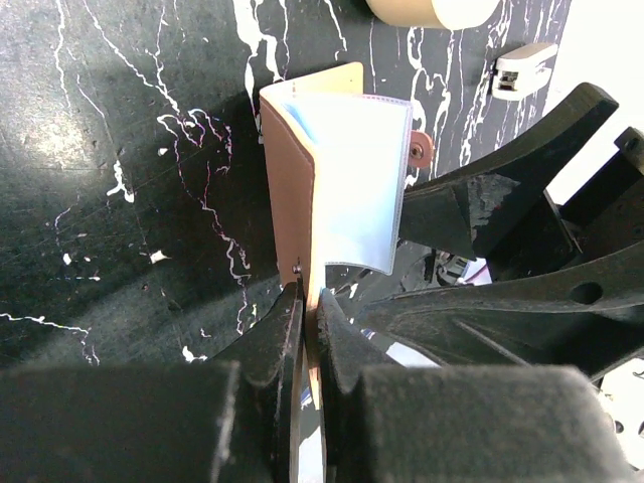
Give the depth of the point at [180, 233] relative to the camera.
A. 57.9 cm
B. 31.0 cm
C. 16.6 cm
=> C. 16.6 cm
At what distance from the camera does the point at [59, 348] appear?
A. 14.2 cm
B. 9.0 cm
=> A. 14.2 cm
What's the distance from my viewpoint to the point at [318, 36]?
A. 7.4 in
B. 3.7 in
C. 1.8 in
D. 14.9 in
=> A. 7.4 in
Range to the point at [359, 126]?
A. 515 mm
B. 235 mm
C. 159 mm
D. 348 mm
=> C. 159 mm
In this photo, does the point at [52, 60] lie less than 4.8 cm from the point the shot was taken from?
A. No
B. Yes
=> A. No
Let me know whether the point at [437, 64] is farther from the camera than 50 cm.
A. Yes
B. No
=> B. No
